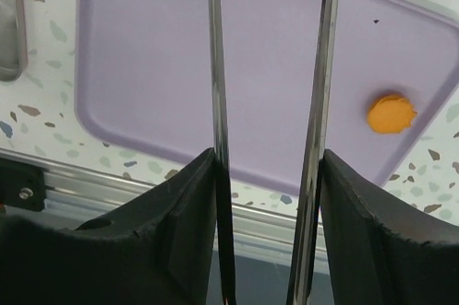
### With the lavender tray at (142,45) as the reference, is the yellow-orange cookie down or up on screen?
down

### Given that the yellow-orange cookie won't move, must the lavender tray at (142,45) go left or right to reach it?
right

